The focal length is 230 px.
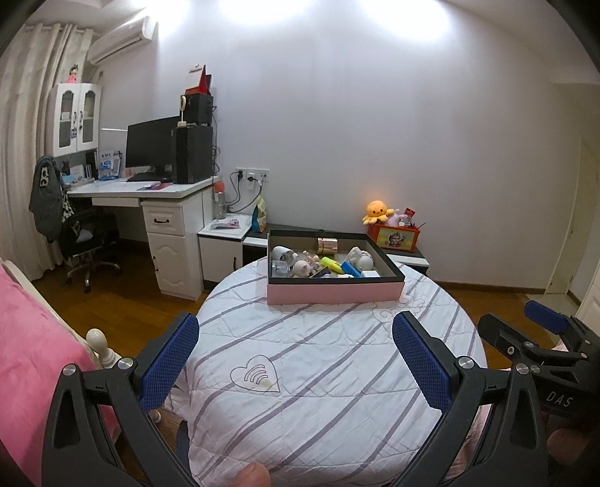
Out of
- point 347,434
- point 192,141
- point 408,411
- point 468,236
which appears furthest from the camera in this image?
point 468,236

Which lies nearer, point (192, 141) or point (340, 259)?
point (340, 259)

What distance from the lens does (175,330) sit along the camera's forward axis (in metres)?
0.086

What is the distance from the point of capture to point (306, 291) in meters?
0.424

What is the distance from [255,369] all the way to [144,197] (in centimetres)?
128.2

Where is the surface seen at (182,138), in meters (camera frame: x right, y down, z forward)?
(-0.695, -0.631, 1.170)

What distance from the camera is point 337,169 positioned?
151.3cm

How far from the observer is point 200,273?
4.801 ft

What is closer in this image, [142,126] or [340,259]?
[340,259]

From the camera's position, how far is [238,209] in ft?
5.456

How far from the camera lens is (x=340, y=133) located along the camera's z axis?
1418mm

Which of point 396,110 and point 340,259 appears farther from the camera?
point 396,110

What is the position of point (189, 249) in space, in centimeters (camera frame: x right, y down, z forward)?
(-65.7, 3.8, 129.1)

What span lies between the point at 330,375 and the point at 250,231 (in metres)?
1.308

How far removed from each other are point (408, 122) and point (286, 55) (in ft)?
3.134

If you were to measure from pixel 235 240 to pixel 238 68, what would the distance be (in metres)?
1.224

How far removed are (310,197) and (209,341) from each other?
1388 millimetres

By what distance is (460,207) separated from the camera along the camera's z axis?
4.958ft

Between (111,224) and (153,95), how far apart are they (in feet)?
3.669

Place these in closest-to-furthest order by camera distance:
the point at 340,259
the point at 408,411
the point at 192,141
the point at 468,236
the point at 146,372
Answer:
the point at 146,372 < the point at 408,411 < the point at 340,259 < the point at 192,141 < the point at 468,236

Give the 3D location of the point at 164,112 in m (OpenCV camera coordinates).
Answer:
(-1.061, -1.044, 1.407)

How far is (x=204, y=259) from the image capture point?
4.707 feet

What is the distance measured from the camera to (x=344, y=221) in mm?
1651
